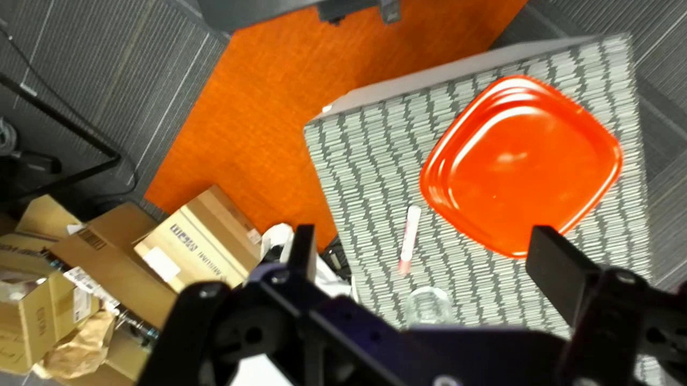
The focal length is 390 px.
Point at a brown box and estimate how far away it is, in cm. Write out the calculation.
Location: (201, 247)
Edges: (167, 282), (244, 216)
Span in pixels = √((244 - 167)² + (282 - 216)²) = 101 px
Real span ≈ 31.2 cm
Depth = focal length · real span / span in pixels = 390 · 31.2 / 101 = 120.5 cm
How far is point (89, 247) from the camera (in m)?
1.152
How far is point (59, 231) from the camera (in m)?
1.204
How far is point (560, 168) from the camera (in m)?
0.590
